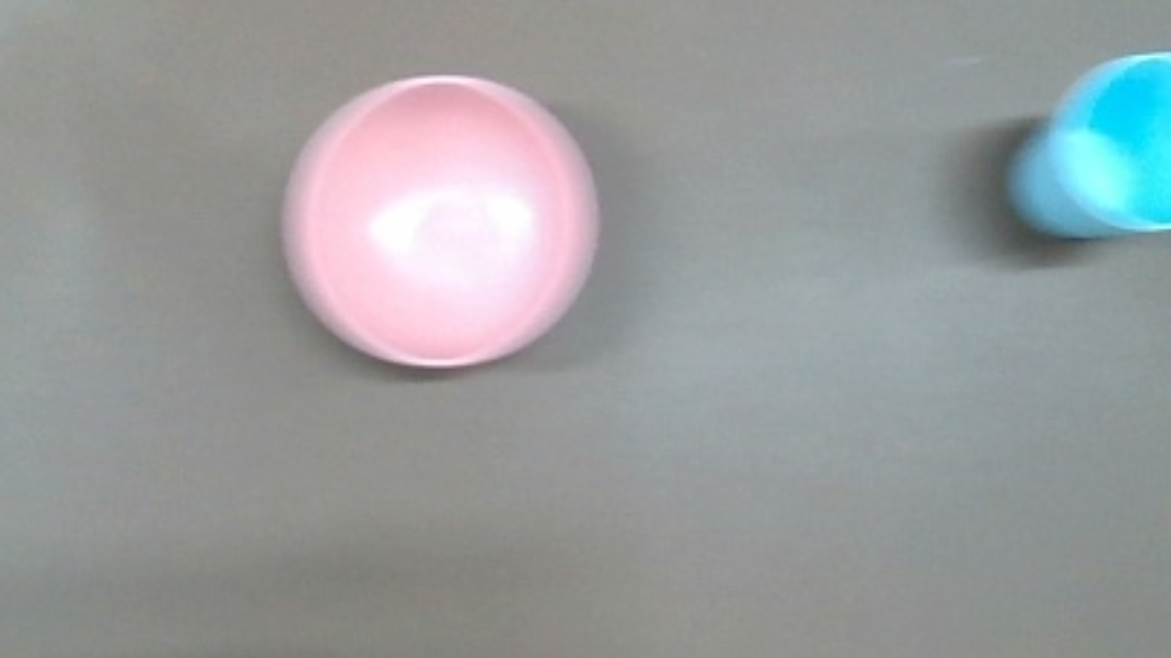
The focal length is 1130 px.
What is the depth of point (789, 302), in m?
0.560
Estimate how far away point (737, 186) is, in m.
0.564
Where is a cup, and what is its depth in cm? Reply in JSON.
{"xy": [1157, 146], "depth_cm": 52.6}
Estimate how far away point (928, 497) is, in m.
0.551
